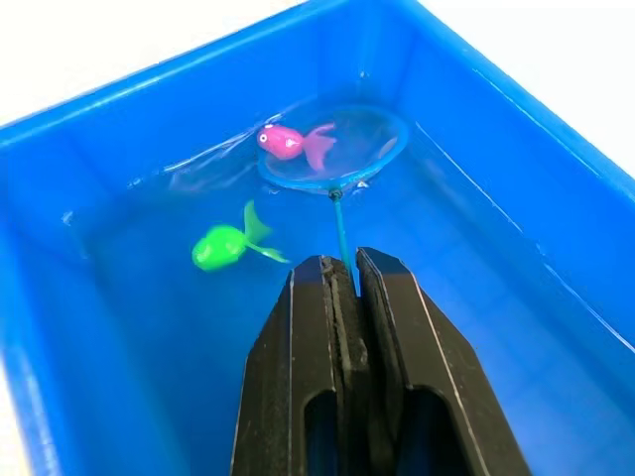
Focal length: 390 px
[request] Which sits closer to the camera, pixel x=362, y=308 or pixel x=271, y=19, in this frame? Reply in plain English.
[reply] Pixel x=362, y=308 is nearer.
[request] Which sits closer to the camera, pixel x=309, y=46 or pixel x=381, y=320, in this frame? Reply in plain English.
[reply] Pixel x=381, y=320 is nearer.
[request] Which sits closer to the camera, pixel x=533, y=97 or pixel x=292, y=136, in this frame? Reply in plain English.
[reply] Pixel x=533, y=97 is nearer.
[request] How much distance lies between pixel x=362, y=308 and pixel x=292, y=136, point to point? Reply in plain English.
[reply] Approximately 12.5 cm.
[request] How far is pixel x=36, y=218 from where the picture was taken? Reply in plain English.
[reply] Roughly 16.3 cm.
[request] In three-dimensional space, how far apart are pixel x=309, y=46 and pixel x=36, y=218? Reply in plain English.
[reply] Close to 14.2 cm.
